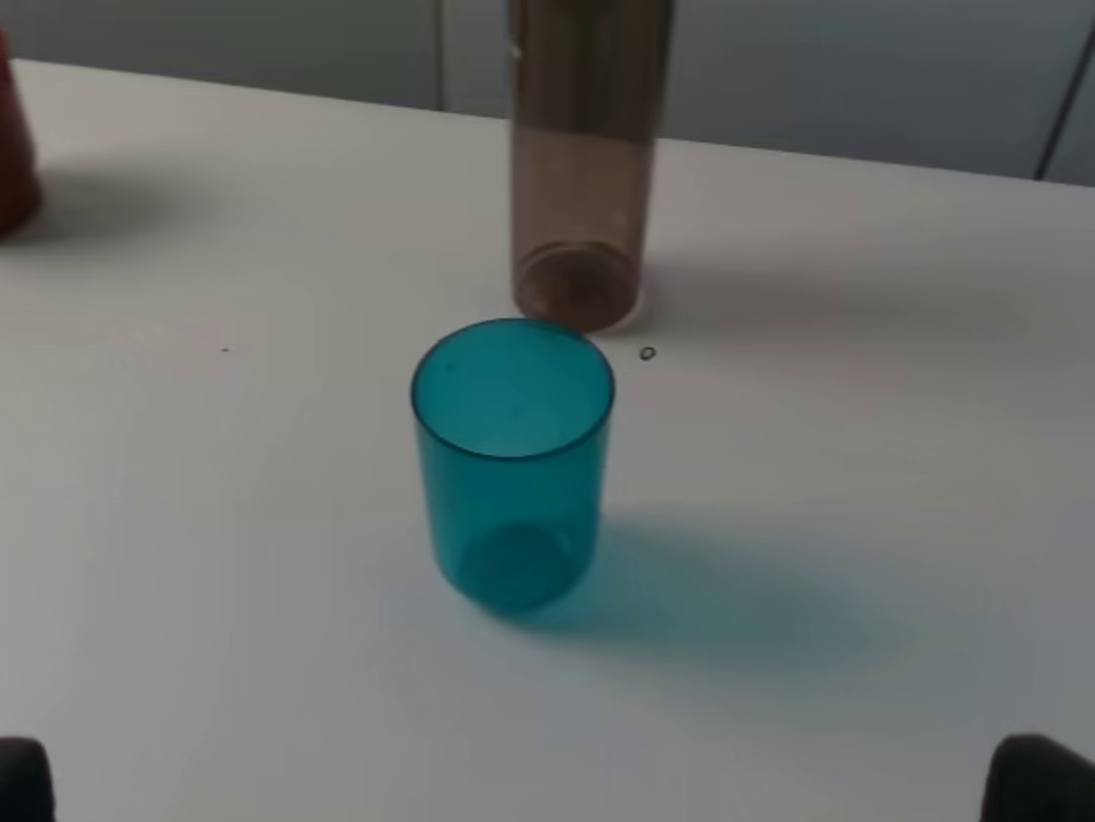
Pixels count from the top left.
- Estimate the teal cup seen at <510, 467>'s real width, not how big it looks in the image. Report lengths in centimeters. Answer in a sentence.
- The width of the teal cup seen at <510, 467> is 6.1 cm.
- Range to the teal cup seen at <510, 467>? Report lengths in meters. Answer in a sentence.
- From where the picture was taken, the teal cup seen at <510, 467> is about 0.383 m away.
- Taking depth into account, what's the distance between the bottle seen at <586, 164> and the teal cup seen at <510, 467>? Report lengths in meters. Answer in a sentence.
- The segment joining the bottle seen at <586, 164> and the teal cup seen at <510, 467> has a length of 0.187 m.
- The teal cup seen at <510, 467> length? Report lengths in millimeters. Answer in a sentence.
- Along its longest axis, the teal cup seen at <510, 467> measures 111 mm.
